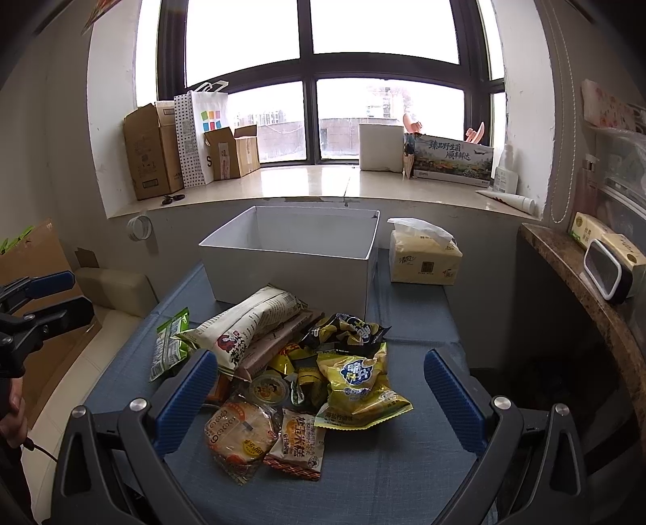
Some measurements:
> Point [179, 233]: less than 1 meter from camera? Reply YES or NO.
YES
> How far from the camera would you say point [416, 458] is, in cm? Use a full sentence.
Point [416, 458] lies at roughly 20.3 centimeters from the camera.
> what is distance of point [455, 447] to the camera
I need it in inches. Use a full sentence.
From where the picture was taken, point [455, 447] is about 8.0 inches away.
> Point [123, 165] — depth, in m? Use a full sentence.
The camera sees point [123, 165] at a depth of 0.724 meters.
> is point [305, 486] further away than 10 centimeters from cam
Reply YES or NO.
YES
